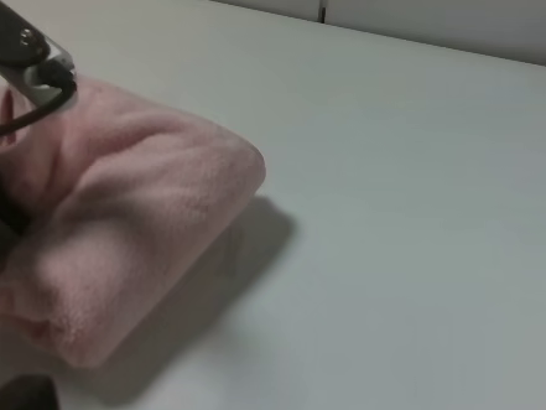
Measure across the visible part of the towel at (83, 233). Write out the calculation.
True size ≈ 15.8 cm
Edge pixels: (24, 334), (159, 106)
Size in the image = sqrt((159 - 24)^2 + (334 - 106)^2) = 265 px
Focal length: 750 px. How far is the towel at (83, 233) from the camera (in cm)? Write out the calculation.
Distance from the camera = focal length * true size / size in the image = 750 * 15.8 / 265 = 44.7 cm
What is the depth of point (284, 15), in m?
0.695
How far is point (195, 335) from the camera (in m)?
0.438
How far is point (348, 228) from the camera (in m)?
0.511
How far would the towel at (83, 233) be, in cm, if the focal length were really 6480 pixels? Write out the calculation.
Distance from the camera = focal length * true size / size in the image = 6480 * 15.8 / 265 = 386.4 cm
